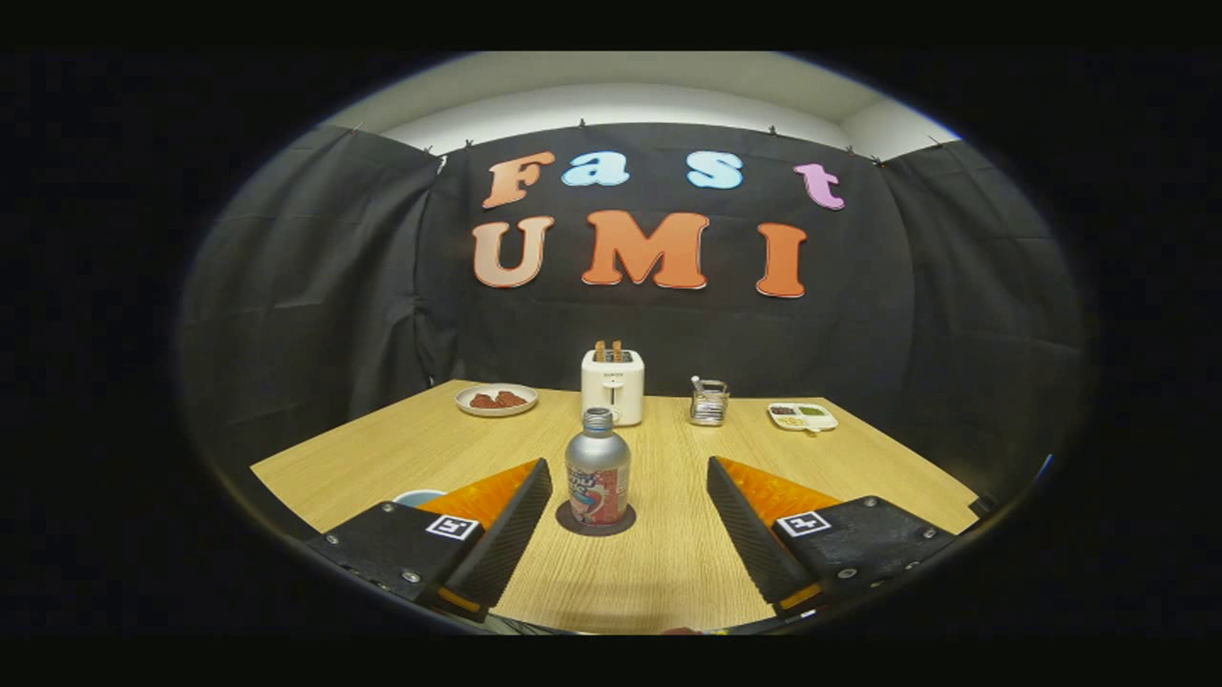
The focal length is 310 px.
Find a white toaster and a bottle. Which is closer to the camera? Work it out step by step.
White toaster: pixel (613, 380), depth ≈ 67.9 cm
Bottle: pixel (596, 456), depth ≈ 32.1 cm
Comparison: 32.1 < 67.9
Answer: bottle
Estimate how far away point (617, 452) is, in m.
0.330
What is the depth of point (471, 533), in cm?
6.9
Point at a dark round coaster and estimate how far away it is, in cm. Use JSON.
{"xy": [592, 530], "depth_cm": 33.4}
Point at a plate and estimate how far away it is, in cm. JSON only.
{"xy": [490, 389], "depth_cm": 88.6}
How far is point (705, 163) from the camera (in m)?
0.853
